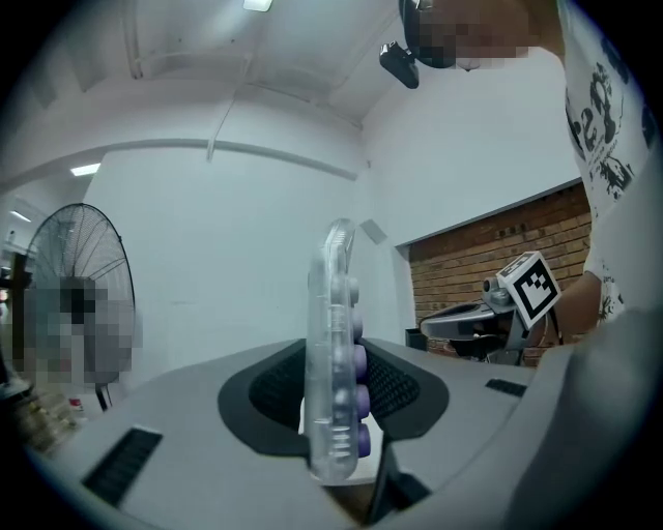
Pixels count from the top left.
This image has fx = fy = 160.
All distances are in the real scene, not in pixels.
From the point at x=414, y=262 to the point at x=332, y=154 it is four feet.
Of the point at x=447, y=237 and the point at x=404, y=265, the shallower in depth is the point at x=447, y=237.
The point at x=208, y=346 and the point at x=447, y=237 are six feet apart.
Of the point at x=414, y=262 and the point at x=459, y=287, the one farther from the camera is the point at x=414, y=262.
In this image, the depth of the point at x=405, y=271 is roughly four feet.
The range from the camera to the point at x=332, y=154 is five feet.
